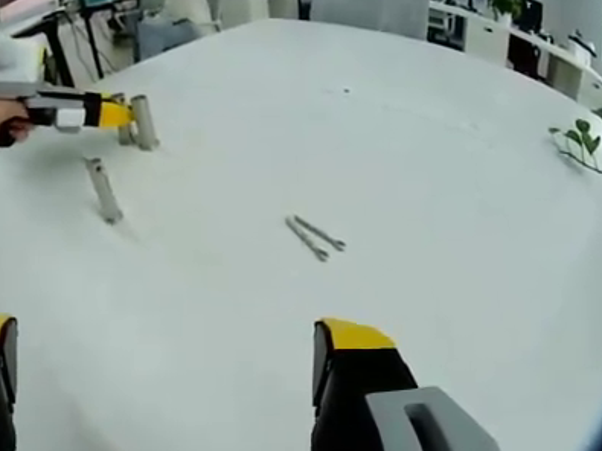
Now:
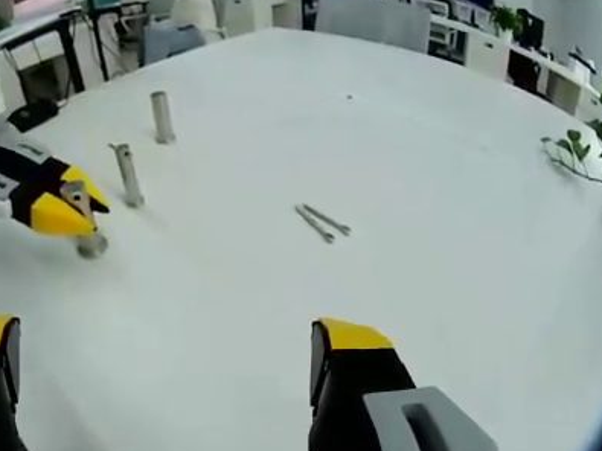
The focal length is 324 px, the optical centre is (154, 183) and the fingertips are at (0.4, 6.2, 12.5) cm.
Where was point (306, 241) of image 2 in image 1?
[298, 256]
